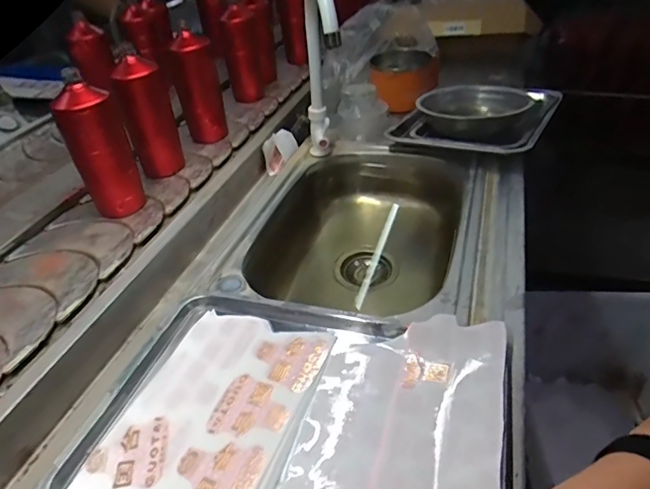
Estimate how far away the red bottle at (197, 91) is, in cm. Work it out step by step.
Edges: (181, 23), (205, 144)
Actual span ≈ 23.4 cm
Span in the image = √((205 − 181)² + (144 − 23)²) = 123 px
Focal length ≈ 470 px
Depth = focal length × actual span / span in the image = 470 × 23.4 / 123 = 89.4 cm
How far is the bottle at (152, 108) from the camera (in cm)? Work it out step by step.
Edges: (129, 52), (170, 176)
Actual span ≈ 22.1 cm
Span in the image = √((170 − 129)² + (176 − 52)²) = 131 px
Depth = focal length × actual span / span in the image = 470 × 22.1 / 131 = 79.3 cm
